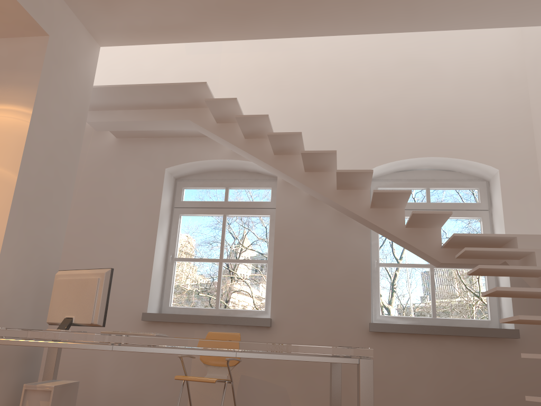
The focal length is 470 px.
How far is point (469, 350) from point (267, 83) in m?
3.56

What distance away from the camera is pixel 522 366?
4244 mm

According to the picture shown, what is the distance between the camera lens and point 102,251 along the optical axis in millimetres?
5173

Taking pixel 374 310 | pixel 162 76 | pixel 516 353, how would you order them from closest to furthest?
pixel 516 353 → pixel 374 310 → pixel 162 76

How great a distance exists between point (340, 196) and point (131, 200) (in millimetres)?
2443

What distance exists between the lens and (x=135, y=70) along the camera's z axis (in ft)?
19.2

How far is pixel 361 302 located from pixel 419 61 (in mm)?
2797

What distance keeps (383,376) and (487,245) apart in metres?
1.56

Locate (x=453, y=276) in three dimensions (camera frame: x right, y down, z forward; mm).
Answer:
(2567, 1033, 6570)

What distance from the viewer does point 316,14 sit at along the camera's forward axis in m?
3.91

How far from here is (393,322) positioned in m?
4.83

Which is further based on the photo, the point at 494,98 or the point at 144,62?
the point at 144,62

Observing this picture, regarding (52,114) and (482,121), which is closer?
(52,114)

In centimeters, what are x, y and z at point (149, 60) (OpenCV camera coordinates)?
(-152, -178, 586)

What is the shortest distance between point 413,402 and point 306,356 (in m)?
2.19

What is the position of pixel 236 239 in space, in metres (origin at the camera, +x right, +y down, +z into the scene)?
(-0.51, 0.56, 7.19)

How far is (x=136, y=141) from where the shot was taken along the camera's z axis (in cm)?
553

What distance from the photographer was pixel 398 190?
375 cm

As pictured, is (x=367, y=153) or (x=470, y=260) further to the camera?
(x=367, y=153)

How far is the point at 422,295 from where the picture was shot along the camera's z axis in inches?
258

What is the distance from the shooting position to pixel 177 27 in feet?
13.6

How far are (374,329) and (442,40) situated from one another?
3338mm

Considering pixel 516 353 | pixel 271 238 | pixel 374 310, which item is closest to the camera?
pixel 516 353
